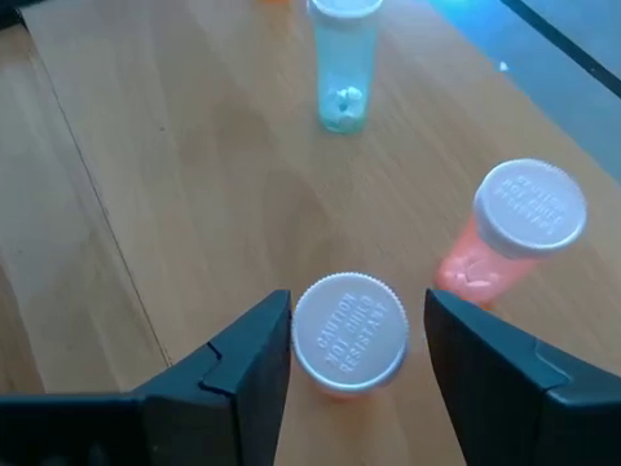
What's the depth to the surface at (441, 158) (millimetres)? ~185 millimetres.
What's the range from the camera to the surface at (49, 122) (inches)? ~15.5 inches.
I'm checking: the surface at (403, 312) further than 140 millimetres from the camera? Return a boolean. False
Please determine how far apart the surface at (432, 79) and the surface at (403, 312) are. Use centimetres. ~15.0 centimetres.
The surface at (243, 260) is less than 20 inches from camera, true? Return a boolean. True
